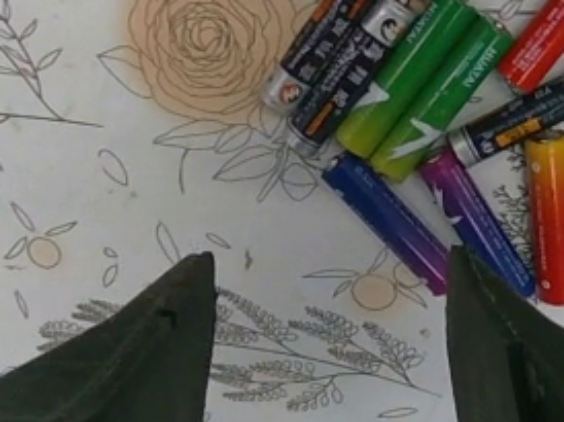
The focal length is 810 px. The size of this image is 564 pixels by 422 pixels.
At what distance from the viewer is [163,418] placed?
4.41 inches

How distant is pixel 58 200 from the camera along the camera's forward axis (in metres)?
0.216

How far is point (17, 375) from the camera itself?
3.70 inches

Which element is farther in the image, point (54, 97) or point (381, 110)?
point (54, 97)

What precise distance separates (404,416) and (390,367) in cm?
1.7

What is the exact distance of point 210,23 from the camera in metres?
0.191

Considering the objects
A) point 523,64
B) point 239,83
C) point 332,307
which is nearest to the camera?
point 523,64

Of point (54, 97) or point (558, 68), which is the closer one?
point (558, 68)

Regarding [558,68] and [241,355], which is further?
[241,355]

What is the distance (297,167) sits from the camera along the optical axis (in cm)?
20.2

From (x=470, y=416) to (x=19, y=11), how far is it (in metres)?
0.141

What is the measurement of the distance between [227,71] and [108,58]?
0.030 m

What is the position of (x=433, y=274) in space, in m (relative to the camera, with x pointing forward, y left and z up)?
(0.199, -0.038, -0.016)

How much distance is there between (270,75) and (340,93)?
0.020 metres

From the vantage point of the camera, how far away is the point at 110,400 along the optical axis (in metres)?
0.087

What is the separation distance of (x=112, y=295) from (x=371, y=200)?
79 millimetres

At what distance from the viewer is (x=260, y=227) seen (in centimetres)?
21.0

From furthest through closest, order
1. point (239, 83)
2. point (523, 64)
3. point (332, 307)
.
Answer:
1. point (332, 307)
2. point (239, 83)
3. point (523, 64)

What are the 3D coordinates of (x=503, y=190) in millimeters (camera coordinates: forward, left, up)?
(196, -54, 5)

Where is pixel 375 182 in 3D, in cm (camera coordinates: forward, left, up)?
(19.2, -2.3, 0.7)

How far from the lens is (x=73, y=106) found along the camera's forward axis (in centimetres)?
20.5

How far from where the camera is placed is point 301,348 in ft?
0.733
